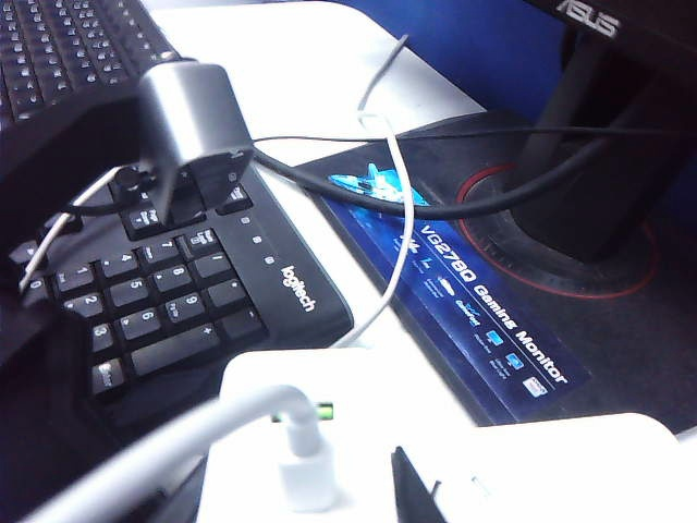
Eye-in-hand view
Depth estimate for the spot at pixel (429,272), please. -> 27.6 cm
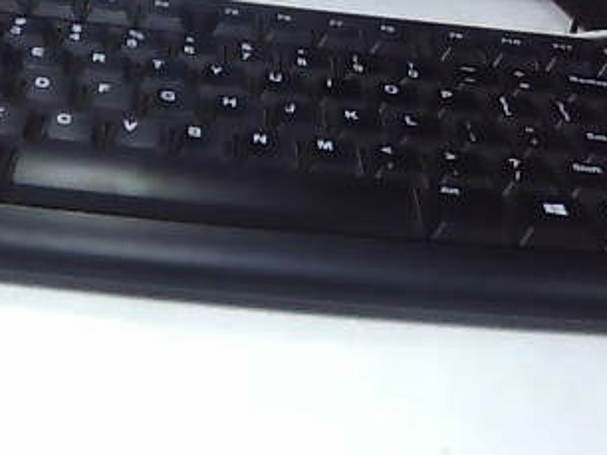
Depth estimate for the spot at pixel (26,271), please. -> 22.8 cm
